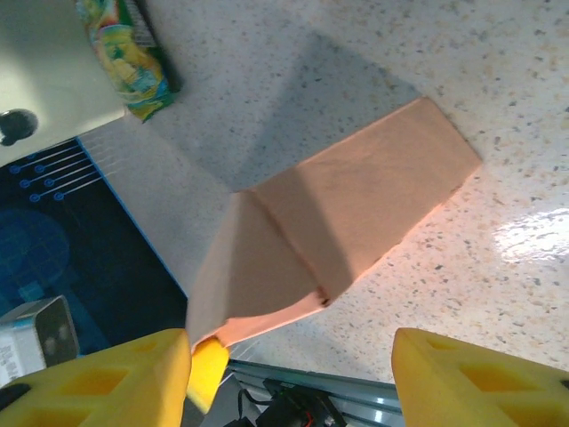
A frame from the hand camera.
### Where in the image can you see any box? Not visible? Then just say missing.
(x=356, y=213)

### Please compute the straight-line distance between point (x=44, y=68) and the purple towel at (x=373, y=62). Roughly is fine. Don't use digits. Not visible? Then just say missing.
missing

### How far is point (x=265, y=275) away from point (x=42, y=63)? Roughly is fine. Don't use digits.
Thirty-six centimetres

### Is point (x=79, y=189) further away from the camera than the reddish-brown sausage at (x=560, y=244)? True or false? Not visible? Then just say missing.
missing

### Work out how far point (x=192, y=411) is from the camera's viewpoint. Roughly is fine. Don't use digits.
Twenty centimetres

